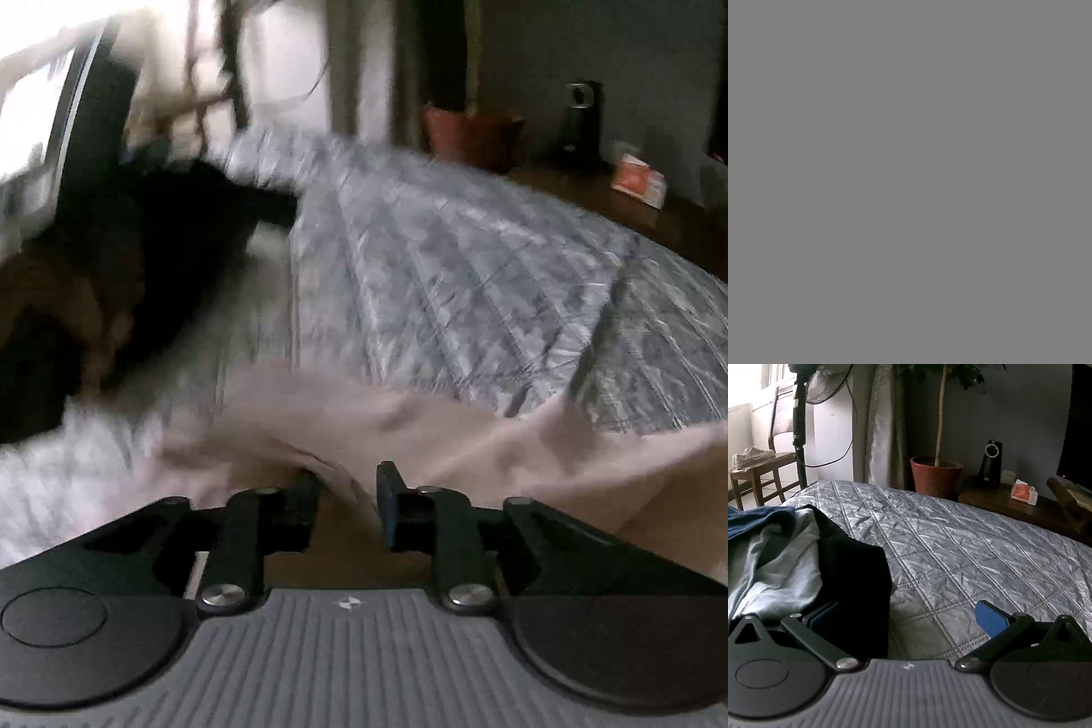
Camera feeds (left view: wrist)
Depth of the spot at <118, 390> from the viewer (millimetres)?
Around 244 millimetres.
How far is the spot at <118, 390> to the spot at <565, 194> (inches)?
Around 36.5 inches.
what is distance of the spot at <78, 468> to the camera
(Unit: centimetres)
Around 20.5 centimetres.
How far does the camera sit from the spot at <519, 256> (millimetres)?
Around 329 millimetres.
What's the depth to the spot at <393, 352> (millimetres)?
Around 257 millimetres.
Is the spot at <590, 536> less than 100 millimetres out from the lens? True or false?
True.
